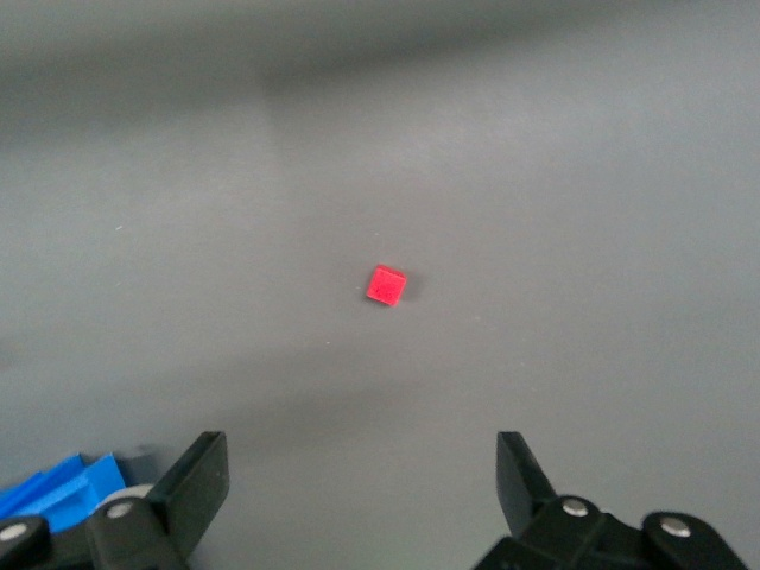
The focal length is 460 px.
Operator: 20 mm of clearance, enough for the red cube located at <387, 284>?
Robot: No.
